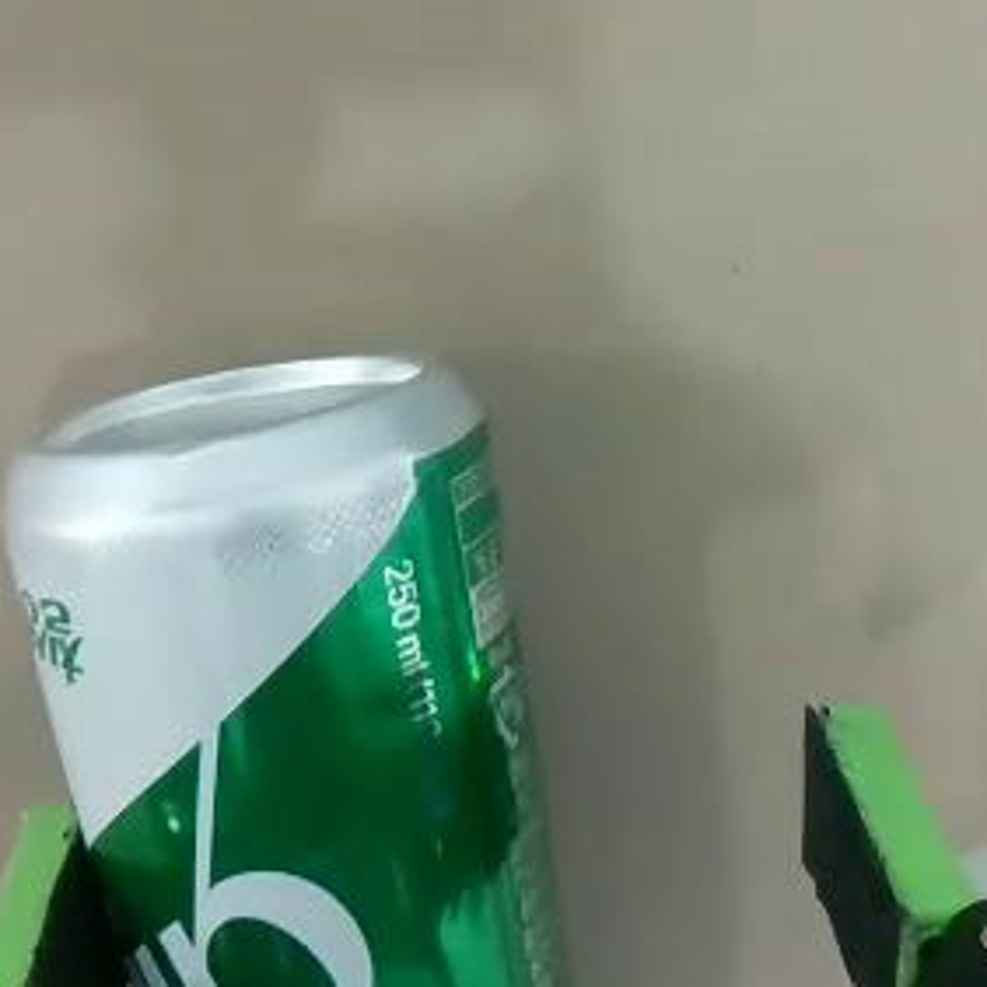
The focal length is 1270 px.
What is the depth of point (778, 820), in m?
0.16
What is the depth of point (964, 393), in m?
0.15
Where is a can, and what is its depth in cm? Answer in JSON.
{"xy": [260, 551], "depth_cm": 11.3}
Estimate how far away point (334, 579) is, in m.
0.11
